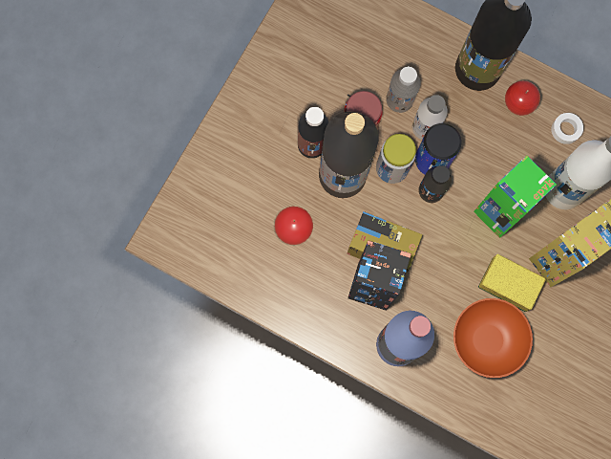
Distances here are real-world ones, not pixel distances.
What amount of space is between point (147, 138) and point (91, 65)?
239 millimetres

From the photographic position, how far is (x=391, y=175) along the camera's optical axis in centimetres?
177.1

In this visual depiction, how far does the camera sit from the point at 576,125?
184.5 cm

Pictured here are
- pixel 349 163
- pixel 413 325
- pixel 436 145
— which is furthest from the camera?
pixel 436 145

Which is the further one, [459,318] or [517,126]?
[517,126]

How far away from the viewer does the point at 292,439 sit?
2.321 meters

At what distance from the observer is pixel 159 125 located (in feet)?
8.105

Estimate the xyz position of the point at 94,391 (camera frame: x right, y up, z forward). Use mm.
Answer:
(-495, -379, 2334)

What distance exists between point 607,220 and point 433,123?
344mm

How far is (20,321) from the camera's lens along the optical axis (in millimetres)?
2363

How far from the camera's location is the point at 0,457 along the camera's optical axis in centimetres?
229.8

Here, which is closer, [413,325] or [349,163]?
[413,325]

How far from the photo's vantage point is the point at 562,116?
184.4 centimetres

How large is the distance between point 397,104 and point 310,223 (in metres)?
0.275

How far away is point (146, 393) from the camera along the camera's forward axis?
2335 millimetres

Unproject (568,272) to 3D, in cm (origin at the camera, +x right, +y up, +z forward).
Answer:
(44.1, -7.1, 166.8)

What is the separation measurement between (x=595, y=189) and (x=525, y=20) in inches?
12.17
